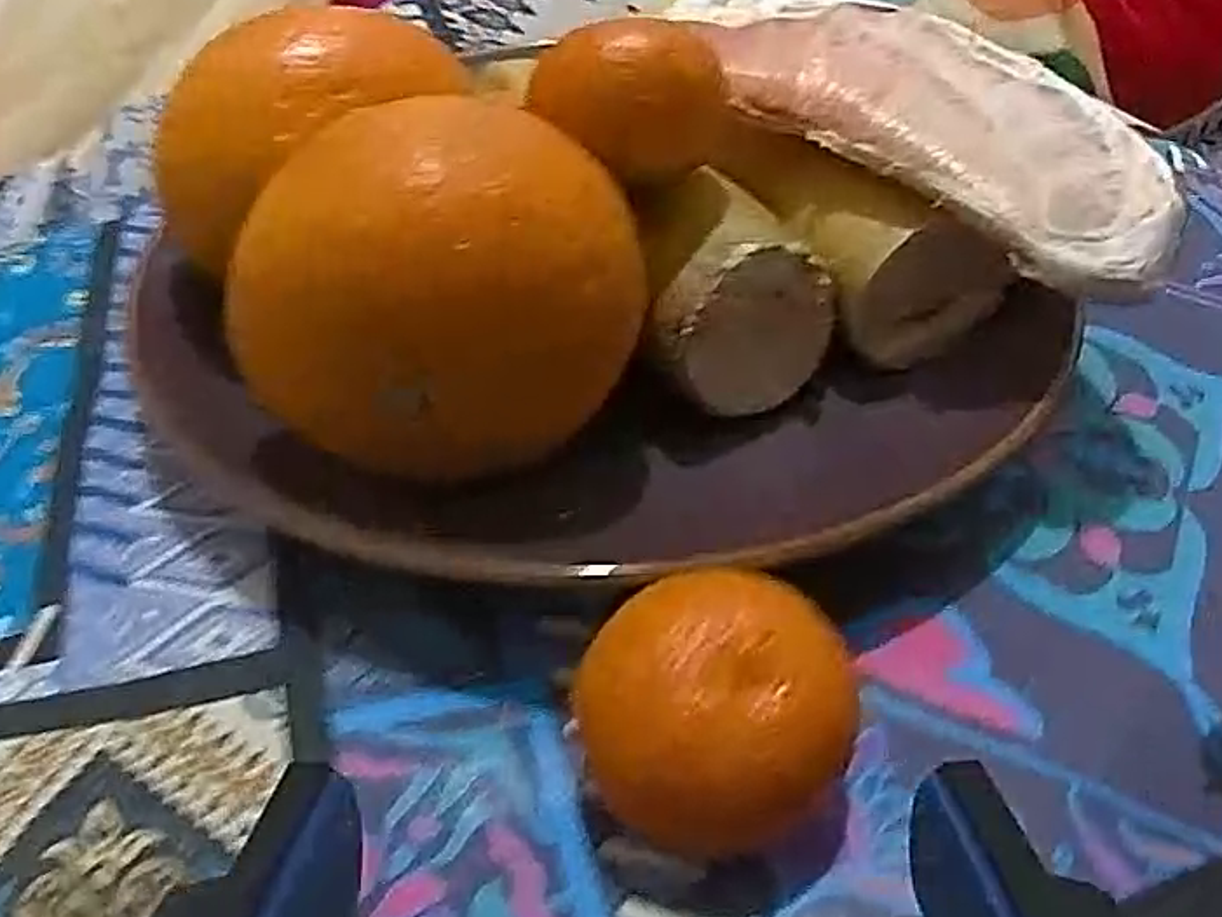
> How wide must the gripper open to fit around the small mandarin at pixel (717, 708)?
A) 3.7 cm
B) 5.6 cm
A
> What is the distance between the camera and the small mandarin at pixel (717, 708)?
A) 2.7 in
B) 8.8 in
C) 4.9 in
C
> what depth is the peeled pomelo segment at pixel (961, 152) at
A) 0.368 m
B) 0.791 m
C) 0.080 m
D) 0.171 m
D
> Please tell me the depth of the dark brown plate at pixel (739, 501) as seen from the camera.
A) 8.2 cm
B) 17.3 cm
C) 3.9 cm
B
